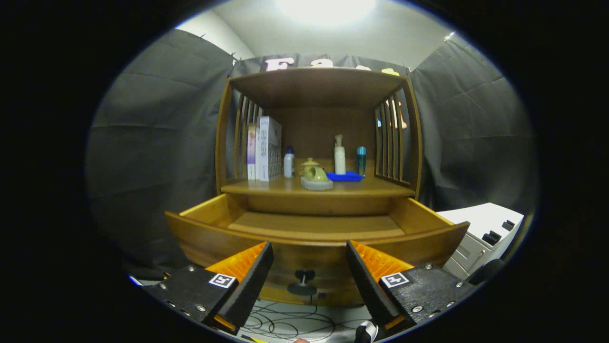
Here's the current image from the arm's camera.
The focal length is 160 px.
estimated depth of point x=307, y=93 (millimetres) = 503
point x=354, y=66 distance from lens (millimetres) = 1047
viewer distance to point x=374, y=93 (millimetres) = 453
point x=286, y=267 vs point x=392, y=265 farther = point x=286, y=267
distance from camera to point x=195, y=110 (millimetres) = 780
point x=354, y=66 to point x=374, y=93 dist (millimetres) = 1038
